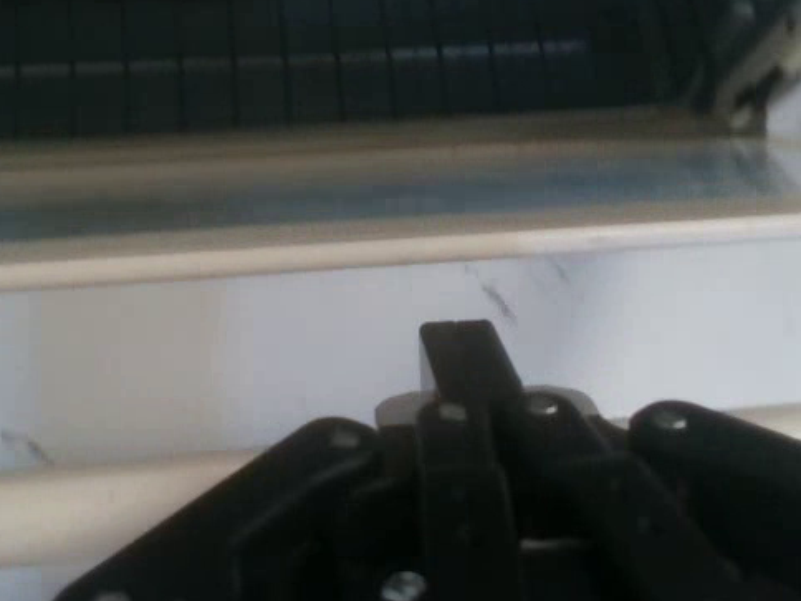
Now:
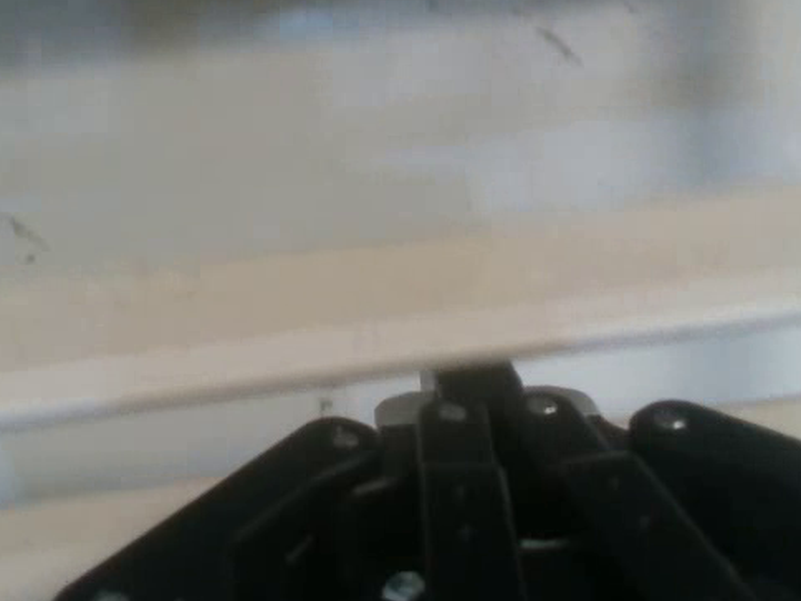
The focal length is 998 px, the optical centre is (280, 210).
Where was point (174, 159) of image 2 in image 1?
[167, 393]
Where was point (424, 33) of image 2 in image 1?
[383, 287]
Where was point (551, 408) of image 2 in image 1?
on the gripper
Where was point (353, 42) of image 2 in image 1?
[323, 291]
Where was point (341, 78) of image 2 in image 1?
[312, 325]
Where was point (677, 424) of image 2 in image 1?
on the gripper
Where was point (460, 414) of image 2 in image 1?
on the gripper
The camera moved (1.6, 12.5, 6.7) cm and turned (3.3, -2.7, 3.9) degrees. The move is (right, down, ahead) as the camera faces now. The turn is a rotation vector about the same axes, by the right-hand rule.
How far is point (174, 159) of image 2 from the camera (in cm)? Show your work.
In image 1: (167, 393)
Lens distortion: small
Without the rotation = (167, 393) rotated by (-3.3, 2.7, -3.9) degrees = (228, 458)
Disparity in y = 458 - 159 = 299 px
Pixels from centre = 458 - 210 = 248 px
Depth = (focal length × move down - pixels from centre × move ahead) / disparity = (998 × 12.5 - 248 × 6.7) / 299 = (12475 - 1661.6) / 299 = 10813.4 / 299 = 36.2 cm
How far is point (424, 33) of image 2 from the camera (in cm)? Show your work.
In image 1: (383, 287)
Lens distortion: small
Without the rotation = (383, 287) rotated by (-3.3, 2.7, -3.9) degrees = (439, 337)
Disparity in y = 337 - 33 = 304 px
Pixels from centre = 337 - 210 = 127 px
Depth = (focal length × move down - pixels from centre × move ahead) / disparity = (998 × 12.5 - 127 × 6.7) / 304 = (12475 - 850.9) / 304 = 11624.1 / 304 = 38.2 cm
